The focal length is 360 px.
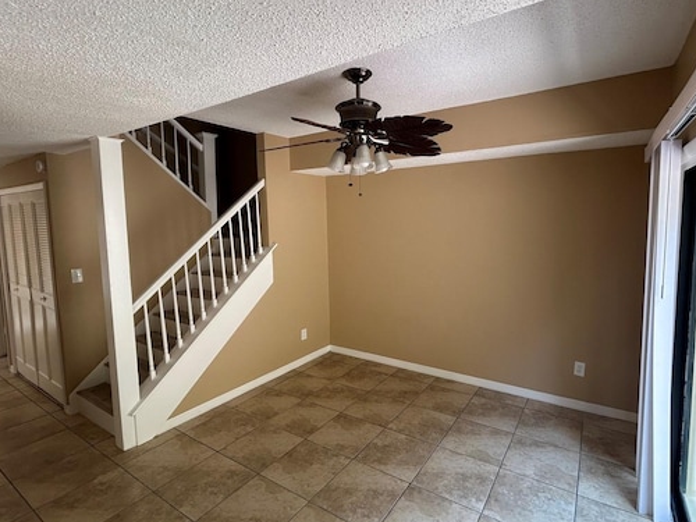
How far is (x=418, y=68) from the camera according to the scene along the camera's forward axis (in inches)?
82.4

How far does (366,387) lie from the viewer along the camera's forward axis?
3.62 meters

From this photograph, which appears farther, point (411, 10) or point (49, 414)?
point (49, 414)

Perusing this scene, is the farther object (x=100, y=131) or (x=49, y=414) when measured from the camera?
(x=49, y=414)

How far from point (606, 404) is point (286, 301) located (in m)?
3.12

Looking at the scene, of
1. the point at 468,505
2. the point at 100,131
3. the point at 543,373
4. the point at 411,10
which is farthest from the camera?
the point at 543,373

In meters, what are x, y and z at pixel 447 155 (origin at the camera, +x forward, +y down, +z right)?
(2.94, -0.88, 0.84)

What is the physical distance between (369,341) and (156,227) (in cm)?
258

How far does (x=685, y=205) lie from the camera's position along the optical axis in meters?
1.89

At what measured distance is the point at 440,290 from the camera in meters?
3.65

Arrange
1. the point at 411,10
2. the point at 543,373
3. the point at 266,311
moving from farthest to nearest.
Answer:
the point at 266,311, the point at 543,373, the point at 411,10

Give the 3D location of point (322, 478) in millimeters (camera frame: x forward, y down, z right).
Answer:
(2395, 1399, -150)

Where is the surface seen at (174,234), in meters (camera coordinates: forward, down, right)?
(4.03, -0.29, -1.81)

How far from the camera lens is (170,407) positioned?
3.07m

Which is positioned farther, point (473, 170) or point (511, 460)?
point (473, 170)

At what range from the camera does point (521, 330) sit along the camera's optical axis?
3203 millimetres

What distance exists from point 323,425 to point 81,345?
7.62 feet

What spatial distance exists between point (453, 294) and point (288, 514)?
7.52 feet

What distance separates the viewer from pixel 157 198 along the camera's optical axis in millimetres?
3872

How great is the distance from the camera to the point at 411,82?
230 centimetres

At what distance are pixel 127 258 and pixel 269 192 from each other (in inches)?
56.0

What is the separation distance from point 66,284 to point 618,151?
15.5ft

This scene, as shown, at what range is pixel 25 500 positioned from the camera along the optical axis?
93.5 inches
